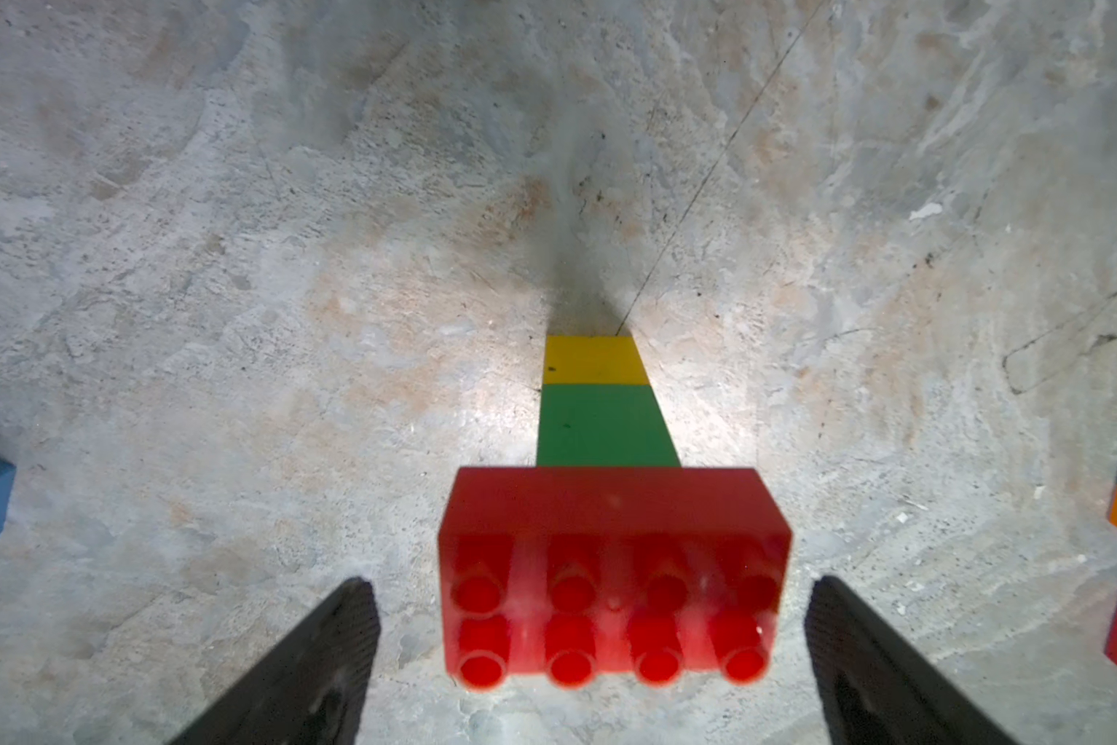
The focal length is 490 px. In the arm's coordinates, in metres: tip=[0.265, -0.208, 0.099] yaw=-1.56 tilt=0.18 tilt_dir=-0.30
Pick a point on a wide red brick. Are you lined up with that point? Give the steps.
Wide red brick: at (615, 574)
Spot straight below the gripper: (591, 595)
Offset right in the image: about 0.004 m
Offset up in the image: about 0.010 m
Image right, in the arm's axes = (cos(yaw), sin(yaw)) = (cos(-1.56), sin(-1.56)) = (0.011, -1.000)
Image up, in the arm's axes = (-sin(yaw), cos(yaw)) = (1.000, 0.011)
Move = offset right * image right + offset up * image up = 0.004 * (0.011, -1.000) + 0.010 * (1.000, 0.011) = (0.010, -0.004) m
Target = tip + move = (0.265, -0.208) + (0.010, -0.004) = (0.275, -0.212) m
Distance to move = sqrt(0.010^2 + (-0.004)^2) = 0.011 m
Lined up (within 0.02 m)? 0.011 < 0.02, so yes
